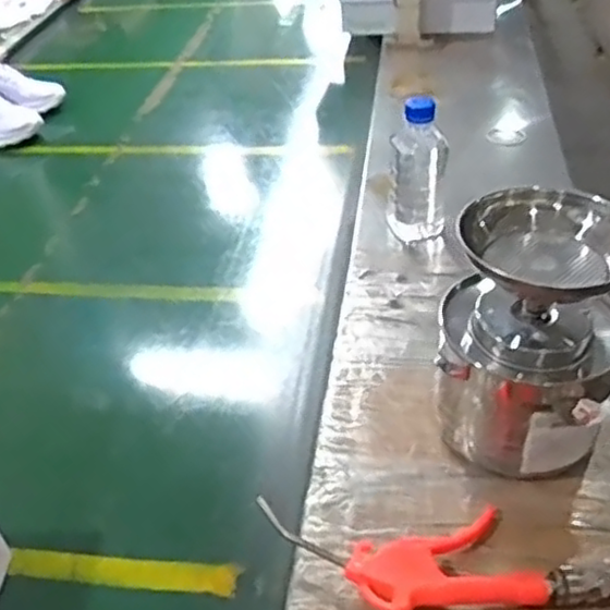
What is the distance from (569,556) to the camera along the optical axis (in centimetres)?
55.6

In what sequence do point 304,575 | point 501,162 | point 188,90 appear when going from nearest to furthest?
point 304,575 → point 501,162 → point 188,90

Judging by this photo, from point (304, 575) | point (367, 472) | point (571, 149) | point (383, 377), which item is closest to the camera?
point (304, 575)

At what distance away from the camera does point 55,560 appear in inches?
23.56

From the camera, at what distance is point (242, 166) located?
3.604 ft

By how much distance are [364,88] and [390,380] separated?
0.832 meters

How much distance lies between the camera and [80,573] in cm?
59.0

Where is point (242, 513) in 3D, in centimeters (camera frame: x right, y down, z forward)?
(-5.2, 17.3, 61.1)

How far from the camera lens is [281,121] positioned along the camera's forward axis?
1.244m

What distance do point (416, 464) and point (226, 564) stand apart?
17.9cm

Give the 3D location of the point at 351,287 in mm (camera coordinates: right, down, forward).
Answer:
(51, -20, 824)

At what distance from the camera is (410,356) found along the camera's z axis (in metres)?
0.724

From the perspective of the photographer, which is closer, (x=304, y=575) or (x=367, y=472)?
(x=304, y=575)

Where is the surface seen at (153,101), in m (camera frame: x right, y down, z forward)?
(-0.277, -0.370, 1.337)

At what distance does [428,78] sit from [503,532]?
97.2 centimetres

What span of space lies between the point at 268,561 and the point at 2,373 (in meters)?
0.363

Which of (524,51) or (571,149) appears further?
(571,149)

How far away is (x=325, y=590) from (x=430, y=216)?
49.3cm

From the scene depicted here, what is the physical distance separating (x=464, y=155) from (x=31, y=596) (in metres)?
0.914

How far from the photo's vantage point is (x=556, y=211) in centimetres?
56.7

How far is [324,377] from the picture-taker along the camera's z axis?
0.718 meters

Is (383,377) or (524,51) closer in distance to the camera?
(383,377)

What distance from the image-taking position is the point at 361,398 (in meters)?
0.684
